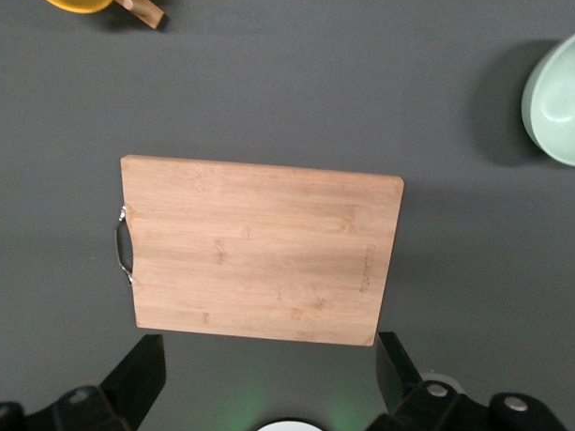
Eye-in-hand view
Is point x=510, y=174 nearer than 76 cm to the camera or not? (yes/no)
yes
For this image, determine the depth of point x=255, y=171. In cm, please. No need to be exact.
I'd estimate 42 cm.
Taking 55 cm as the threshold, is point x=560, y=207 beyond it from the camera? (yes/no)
no
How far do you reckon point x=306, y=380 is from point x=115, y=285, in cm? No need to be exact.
They're about 31 cm apart.
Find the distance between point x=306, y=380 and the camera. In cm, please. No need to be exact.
Roughly 54 cm.
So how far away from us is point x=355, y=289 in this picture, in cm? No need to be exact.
Close to 47 cm.
